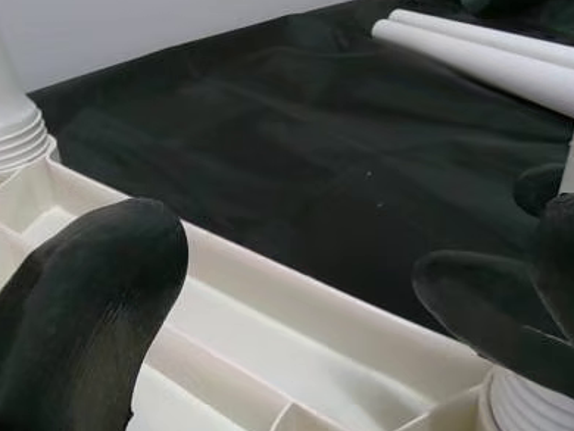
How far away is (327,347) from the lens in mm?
267

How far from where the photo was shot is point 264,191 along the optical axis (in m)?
0.43

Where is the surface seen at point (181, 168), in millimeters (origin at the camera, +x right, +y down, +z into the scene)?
(-82, -37, 468)

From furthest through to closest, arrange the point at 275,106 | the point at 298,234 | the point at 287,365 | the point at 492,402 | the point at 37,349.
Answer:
the point at 275,106
the point at 298,234
the point at 287,365
the point at 492,402
the point at 37,349

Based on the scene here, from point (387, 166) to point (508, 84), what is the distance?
165mm

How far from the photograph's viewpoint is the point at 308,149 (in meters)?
0.47

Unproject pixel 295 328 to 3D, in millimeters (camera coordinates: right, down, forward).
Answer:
(4, 52, 278)

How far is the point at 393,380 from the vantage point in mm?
245

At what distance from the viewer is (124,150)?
50.0 cm

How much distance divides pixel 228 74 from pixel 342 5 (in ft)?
0.66

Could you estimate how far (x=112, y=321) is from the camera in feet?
0.24

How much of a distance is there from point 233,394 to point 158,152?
0.29 meters

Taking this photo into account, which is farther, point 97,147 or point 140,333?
point 97,147

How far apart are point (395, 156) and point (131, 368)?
388 millimetres

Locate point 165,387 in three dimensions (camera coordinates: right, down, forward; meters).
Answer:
(-0.052, 0.074, 0.262)

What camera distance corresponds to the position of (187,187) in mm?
445

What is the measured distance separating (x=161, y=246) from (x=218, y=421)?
17.3cm

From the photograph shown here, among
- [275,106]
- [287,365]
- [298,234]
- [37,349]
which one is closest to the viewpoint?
[37,349]

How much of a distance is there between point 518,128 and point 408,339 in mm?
305

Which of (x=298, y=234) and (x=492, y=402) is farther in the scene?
(x=298, y=234)

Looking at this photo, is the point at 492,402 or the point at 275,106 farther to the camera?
the point at 275,106

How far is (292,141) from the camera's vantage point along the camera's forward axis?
1.602 feet

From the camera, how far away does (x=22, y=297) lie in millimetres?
68
